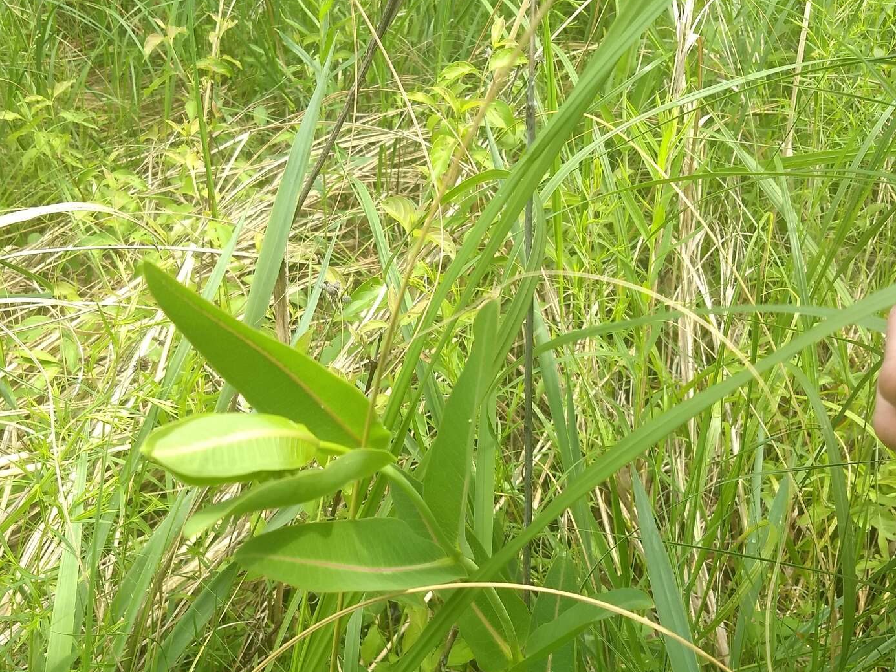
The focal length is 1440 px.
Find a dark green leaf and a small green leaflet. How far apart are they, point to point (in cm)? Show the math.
Dark green leaf: pixel (349, 557), depth ≈ 57.3 cm
Small green leaflet: pixel (270, 369), depth ≈ 52.7 cm
Offset across the image ≈ 7.8 cm
Depth offset = 57.3 - 52.7 = 4.6 cm
Straight-line distance = √(offset across the image² + depth offset²) = √(7.8² + 4.6²) = 9.1 cm
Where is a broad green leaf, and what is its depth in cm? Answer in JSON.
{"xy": [459, 431], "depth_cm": 61.6}
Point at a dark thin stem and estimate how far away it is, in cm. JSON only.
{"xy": [529, 315], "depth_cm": 83.3}
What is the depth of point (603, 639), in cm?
89.6
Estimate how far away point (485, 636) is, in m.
0.704
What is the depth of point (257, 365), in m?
0.524
